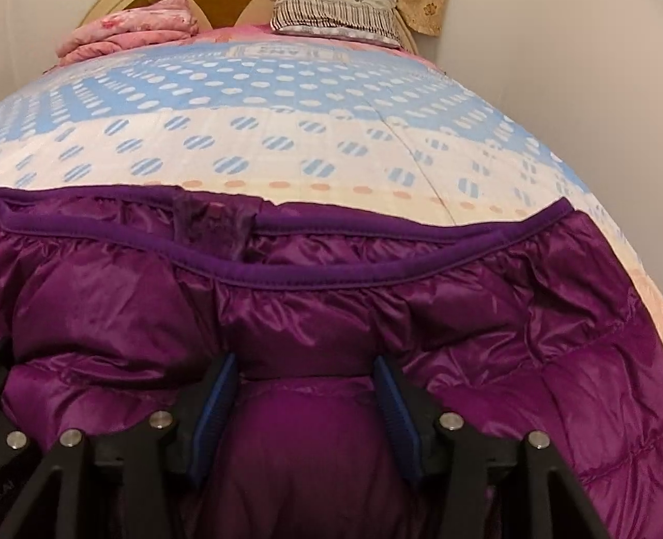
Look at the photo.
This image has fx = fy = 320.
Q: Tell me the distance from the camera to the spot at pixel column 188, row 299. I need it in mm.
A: Around 100 mm.
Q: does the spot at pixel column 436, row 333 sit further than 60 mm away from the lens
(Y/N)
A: Y.
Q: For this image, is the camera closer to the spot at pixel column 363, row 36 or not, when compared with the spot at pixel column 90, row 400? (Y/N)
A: N.
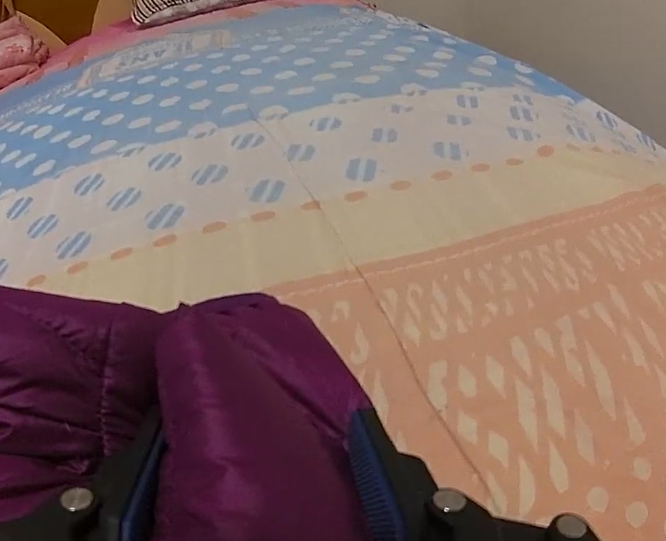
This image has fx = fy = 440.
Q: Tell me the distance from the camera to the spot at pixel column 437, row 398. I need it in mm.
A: Around 169 mm.
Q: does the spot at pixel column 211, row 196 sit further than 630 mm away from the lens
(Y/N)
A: N.
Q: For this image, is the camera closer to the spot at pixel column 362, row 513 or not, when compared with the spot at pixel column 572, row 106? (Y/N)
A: Y.
